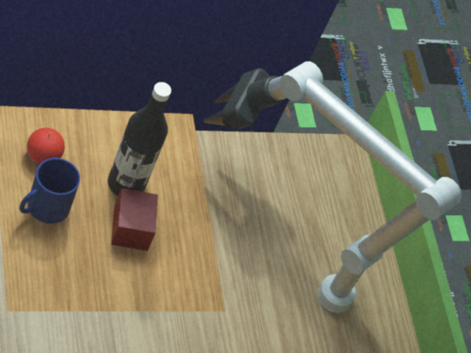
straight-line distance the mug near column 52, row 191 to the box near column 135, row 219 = 0.18 meters
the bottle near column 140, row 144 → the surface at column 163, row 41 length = 0.65 meters
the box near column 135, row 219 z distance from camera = 2.80 meters
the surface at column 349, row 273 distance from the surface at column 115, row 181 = 0.48 meters
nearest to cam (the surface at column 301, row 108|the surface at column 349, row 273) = the surface at column 349, row 273
